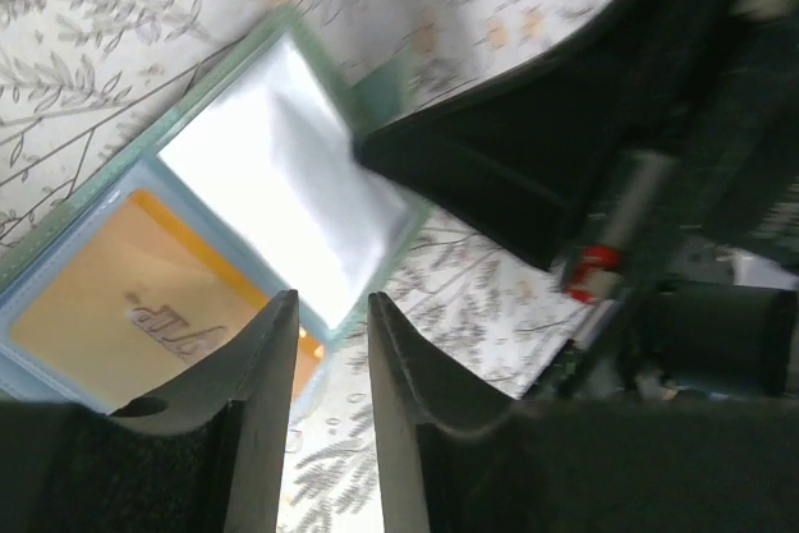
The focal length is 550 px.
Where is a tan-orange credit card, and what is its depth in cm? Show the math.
Position in the image: (145, 303)
Edge pixels: (76, 381), (204, 241)
Apparent size = sqrt((204 - 76)**2 + (381 - 241)**2) = 190 px
Actual size ~ 5.7 cm
Distance = focal length * actual size / apparent size = 550 * 5.7 / 190 = 16.5 cm
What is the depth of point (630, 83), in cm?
14.1
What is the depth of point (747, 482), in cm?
3.0
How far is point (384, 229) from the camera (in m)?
0.225
